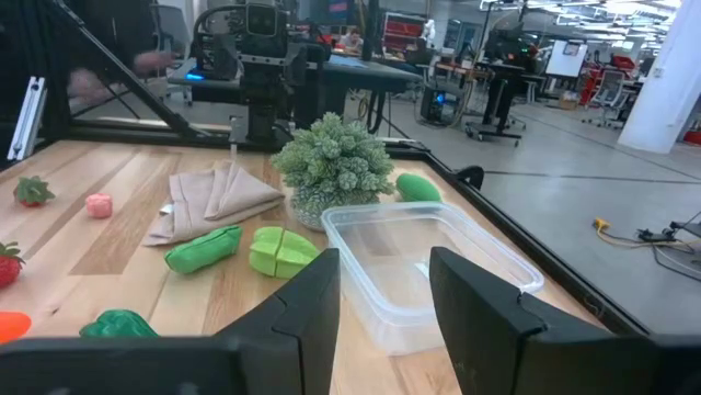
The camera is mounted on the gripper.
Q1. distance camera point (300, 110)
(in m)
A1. 1.149 m

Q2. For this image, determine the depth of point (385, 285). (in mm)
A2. 387 mm

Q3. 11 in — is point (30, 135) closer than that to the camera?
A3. Nope

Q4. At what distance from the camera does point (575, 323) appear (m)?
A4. 0.061 m

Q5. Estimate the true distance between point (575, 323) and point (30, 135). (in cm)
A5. 76.7 cm

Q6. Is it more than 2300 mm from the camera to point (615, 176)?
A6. Yep

